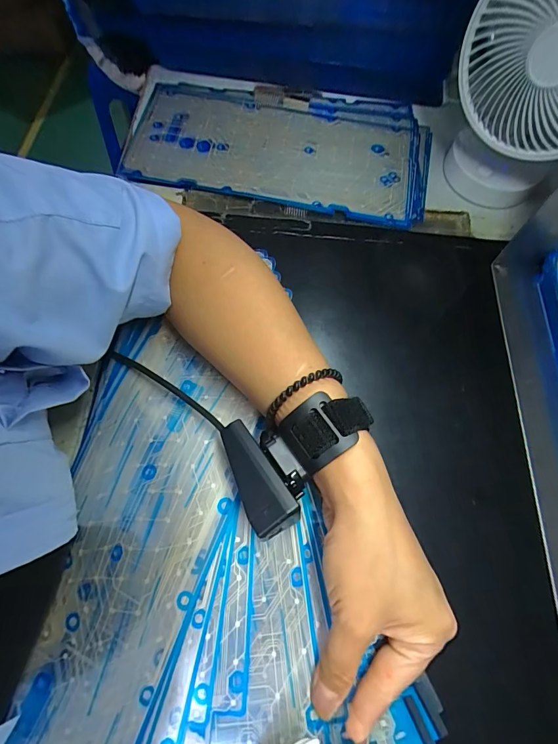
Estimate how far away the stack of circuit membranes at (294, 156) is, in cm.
40.0
